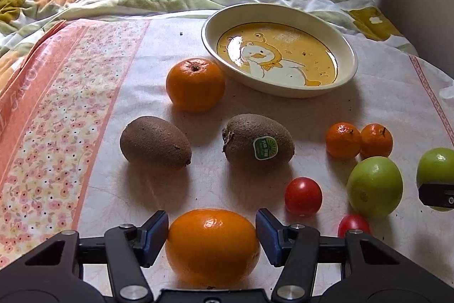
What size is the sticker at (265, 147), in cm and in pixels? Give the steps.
Physical size: about 1.8 cm
Edges: (263, 136), (267, 158)
Size in pixels = sqrt((267 - 263)^2 + (158 - 136)^2) = 22 px
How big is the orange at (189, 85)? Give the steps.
Physical size: about 5.8 cm
Edges: (166, 85), (224, 85)
Size in pixels = 224 - 166 = 58 px
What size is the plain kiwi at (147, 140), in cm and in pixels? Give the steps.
Physical size: about 6.0 cm
Edges: (120, 137), (190, 146)
Size in pixels = sqrt((190 - 120)^2 + (146 - 137)^2) = 71 px
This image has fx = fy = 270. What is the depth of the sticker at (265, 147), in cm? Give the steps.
Distance = focal length * physical size / size in pixels = 270 * 1.8 / 22 = 22.1 cm
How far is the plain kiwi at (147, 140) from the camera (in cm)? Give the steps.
Distance = focal length * physical size / size in pixels = 270 * 6.0 / 71 = 22.8 cm
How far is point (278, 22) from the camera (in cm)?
36.5
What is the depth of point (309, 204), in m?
0.198
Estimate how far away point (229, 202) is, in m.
0.221
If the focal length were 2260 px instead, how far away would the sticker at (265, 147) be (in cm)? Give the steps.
Distance = focal length * physical size / size in pixels = 2260 * 1.8 / 22 = 184.9 cm
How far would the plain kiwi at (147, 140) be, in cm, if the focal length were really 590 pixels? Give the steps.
Distance = focal length * physical size / size in pixels = 590 * 6.0 / 71 = 49.9 cm
